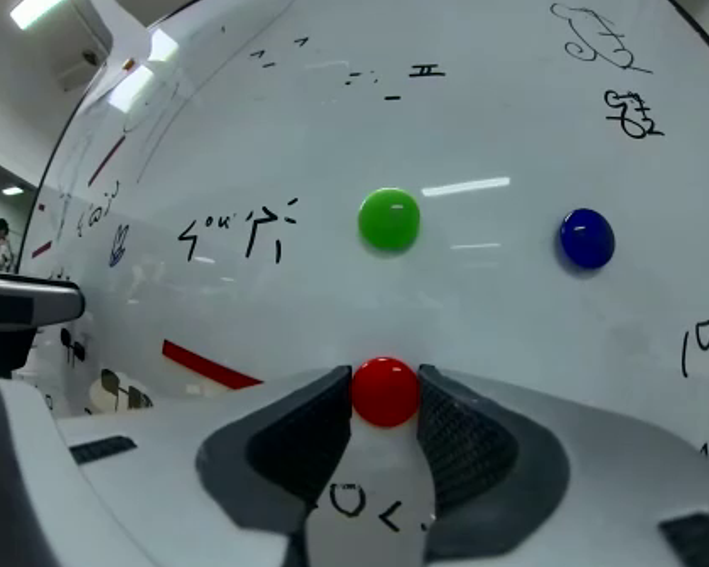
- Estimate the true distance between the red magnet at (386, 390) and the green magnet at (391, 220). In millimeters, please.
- The distance is about 77 mm.
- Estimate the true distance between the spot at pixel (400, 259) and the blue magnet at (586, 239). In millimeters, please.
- The distance is about 88 mm.
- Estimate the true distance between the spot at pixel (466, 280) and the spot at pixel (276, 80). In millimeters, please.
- The distance is about 198 mm.
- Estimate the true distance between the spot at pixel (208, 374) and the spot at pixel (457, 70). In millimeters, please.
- The distance is about 239 mm.
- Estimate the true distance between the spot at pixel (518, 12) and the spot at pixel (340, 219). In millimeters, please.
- The distance is about 232 mm.
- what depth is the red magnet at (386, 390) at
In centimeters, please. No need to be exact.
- Close to 11 cm.
